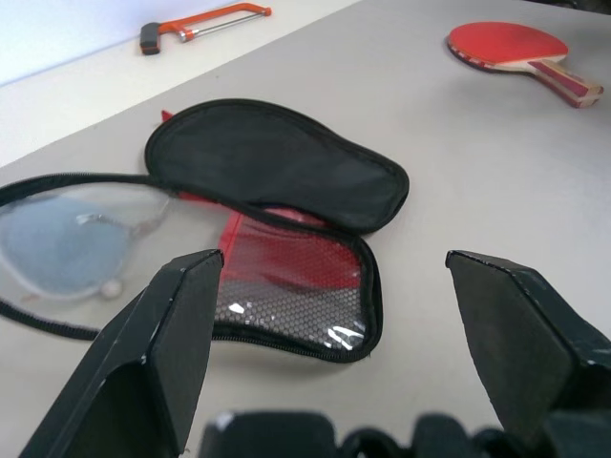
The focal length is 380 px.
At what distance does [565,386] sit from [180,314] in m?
0.07

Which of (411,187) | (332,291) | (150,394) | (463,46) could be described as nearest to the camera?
(150,394)

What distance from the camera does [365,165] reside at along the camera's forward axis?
31.2cm

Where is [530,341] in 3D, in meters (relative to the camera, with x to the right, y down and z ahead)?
(0.041, 0.020, 0.068)

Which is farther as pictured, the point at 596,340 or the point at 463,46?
the point at 463,46

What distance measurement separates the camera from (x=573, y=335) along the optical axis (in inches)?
2.46

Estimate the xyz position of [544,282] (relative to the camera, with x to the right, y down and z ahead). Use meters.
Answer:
(0.048, 0.011, 0.074)

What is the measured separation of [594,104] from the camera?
0.40 m

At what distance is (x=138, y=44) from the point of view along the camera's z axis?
517mm

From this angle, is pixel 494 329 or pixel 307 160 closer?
pixel 494 329

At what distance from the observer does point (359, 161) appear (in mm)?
315

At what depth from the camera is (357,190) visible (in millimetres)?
293

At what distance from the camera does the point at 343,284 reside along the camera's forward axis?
0.731 feet

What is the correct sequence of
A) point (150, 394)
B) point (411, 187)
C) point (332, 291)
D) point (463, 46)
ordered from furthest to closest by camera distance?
point (463, 46)
point (411, 187)
point (332, 291)
point (150, 394)

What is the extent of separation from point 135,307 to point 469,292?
7.6 centimetres

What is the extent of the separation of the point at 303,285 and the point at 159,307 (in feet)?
0.51

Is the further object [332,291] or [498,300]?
[332,291]

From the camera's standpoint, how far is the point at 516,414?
0.07 metres

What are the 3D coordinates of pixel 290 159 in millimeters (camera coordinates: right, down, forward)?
(-12, -59, 317)

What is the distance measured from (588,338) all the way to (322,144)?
0.935 ft

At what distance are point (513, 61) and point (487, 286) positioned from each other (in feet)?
1.53

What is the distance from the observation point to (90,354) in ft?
0.20

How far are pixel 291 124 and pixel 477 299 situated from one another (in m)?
0.28
